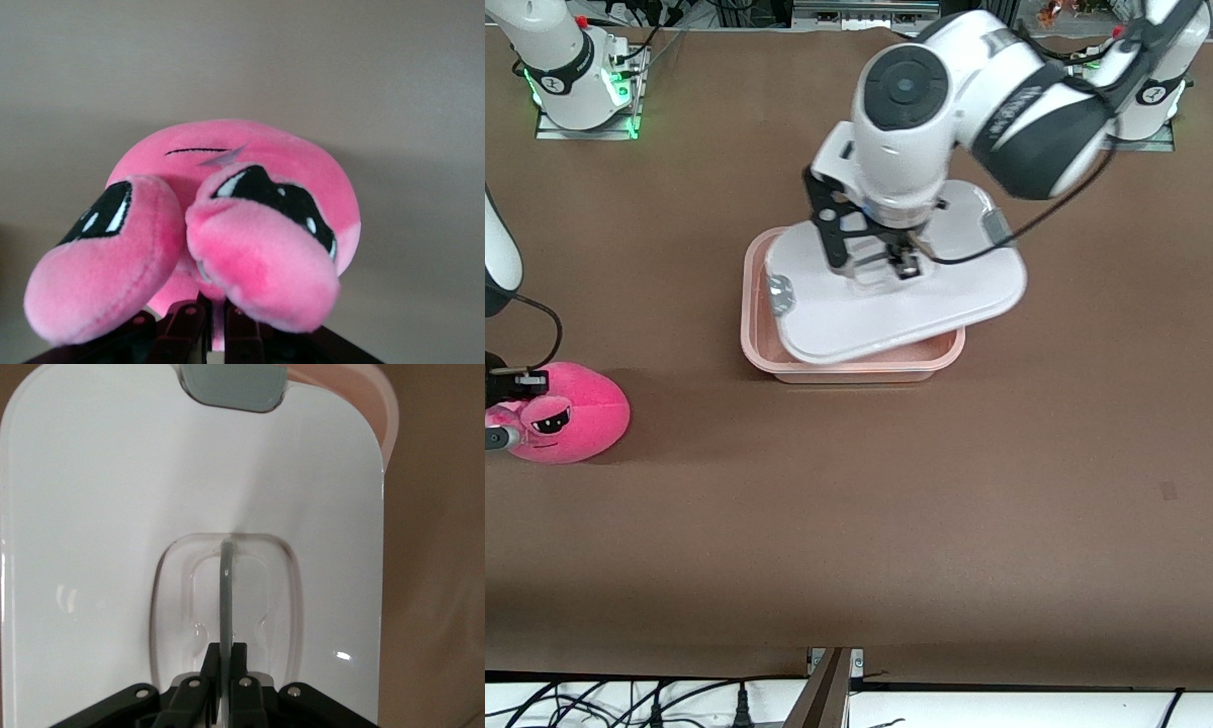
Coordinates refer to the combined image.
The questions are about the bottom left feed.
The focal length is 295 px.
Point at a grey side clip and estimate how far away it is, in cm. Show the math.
Position in the image: (233, 386)
Edge pixels: (183, 388), (284, 388)
Span in pixels = 284 - 183 = 101 px
Actual span: about 6.8 cm
Depth = focal length * actual span / span in pixels = 295 * 6.8 / 101 = 19.9 cm
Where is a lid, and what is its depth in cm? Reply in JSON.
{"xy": [114, 499], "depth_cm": 19.0}
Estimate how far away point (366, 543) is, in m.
0.22
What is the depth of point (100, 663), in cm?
19.1
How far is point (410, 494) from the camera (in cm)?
44.2
